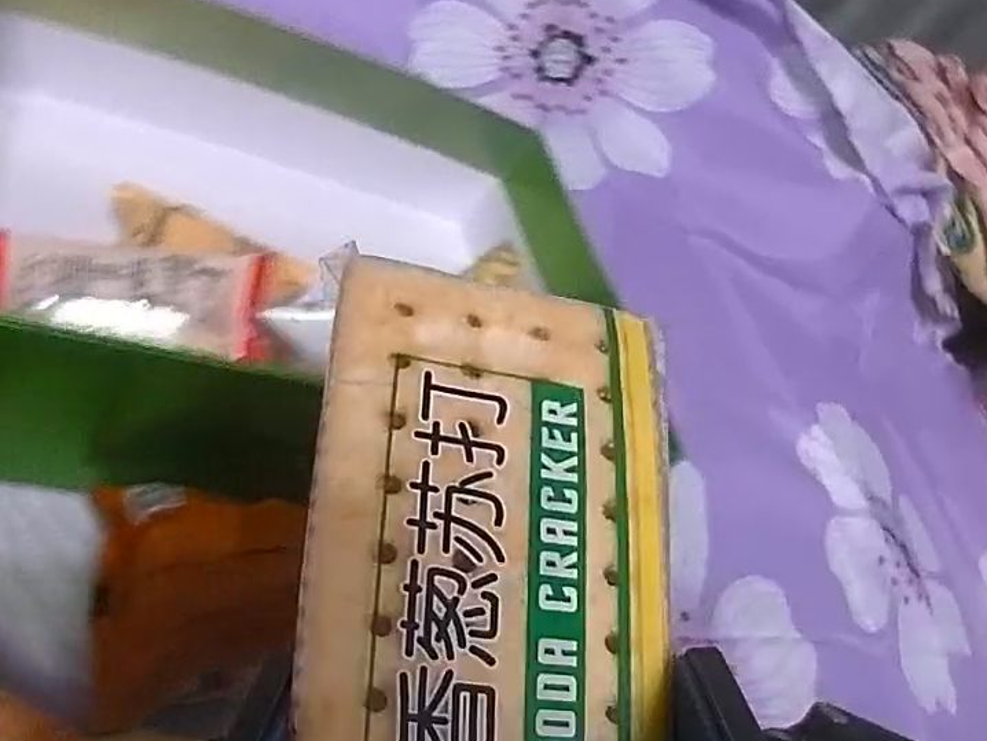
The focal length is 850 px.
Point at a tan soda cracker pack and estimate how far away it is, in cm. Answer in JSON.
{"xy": [479, 671], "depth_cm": 10.7}
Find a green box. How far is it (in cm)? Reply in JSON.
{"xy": [74, 81], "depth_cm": 30.5}
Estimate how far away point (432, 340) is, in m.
0.126
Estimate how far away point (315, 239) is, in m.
0.362
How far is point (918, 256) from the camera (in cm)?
76.8
